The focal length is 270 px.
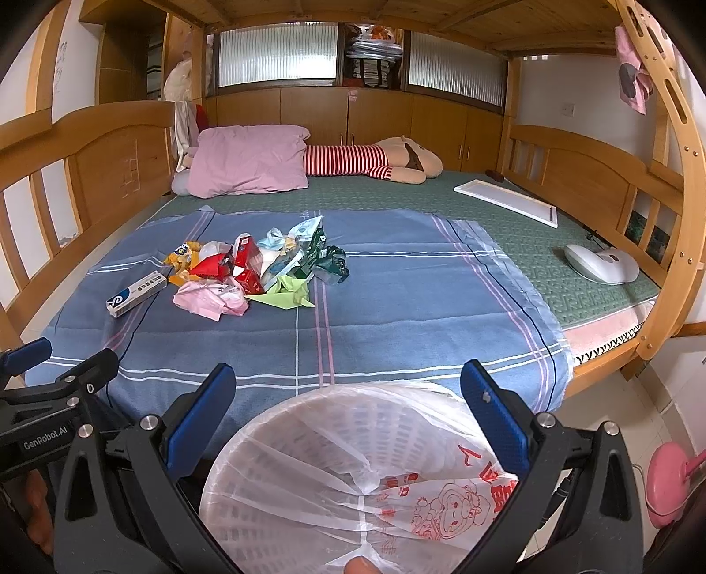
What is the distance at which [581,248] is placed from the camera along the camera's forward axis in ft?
1.824

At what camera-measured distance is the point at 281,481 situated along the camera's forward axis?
0.241 m

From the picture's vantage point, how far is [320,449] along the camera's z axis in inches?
10.50

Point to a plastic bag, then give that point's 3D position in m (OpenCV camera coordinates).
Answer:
(353, 477), at (0.005, 0.273, 0.320)

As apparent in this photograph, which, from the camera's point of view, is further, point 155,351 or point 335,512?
point 155,351

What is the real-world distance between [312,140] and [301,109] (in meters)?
0.203

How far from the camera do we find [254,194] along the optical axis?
3.039ft

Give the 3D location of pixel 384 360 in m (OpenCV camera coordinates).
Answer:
(0.045, 0.097, 0.346)

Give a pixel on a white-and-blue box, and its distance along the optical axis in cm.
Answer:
(137, 294), 38.5 cm

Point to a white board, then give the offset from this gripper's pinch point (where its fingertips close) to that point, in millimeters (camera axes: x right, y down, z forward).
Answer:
[508, 201], offset (723, -427, 919)

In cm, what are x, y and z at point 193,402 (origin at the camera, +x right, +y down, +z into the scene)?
(-5.1, 3.8, 7.2)

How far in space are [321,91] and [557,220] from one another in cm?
138.3

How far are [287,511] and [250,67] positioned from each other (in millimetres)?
1854

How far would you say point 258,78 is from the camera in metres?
1.174

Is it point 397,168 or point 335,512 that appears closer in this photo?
point 335,512

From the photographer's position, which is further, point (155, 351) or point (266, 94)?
point (266, 94)

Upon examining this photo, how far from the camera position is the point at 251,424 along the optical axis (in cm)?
22.3

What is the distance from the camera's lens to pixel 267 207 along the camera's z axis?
2.665ft

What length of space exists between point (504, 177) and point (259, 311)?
1708 millimetres

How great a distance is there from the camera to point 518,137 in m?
1.298
